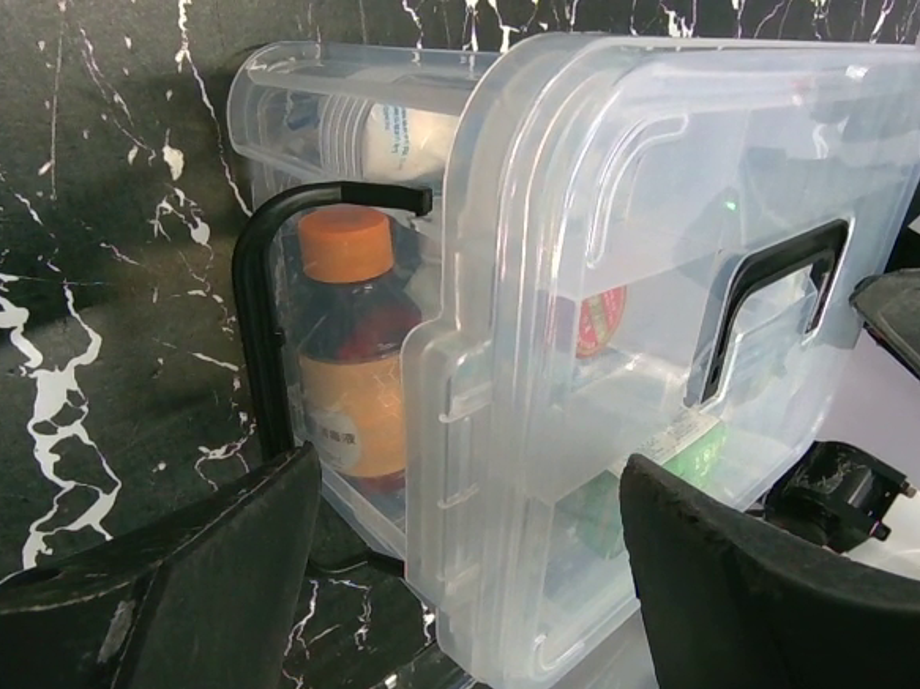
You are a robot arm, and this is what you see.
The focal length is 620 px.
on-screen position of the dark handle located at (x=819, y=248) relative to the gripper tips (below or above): Above.
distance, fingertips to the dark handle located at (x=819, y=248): 12.5 cm.
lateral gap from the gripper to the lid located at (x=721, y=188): Right 5.4 cm.
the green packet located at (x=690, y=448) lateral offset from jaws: Right 6.5 cm.
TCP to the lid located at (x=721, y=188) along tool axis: 3.4 cm.
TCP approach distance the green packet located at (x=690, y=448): 1.9 cm.
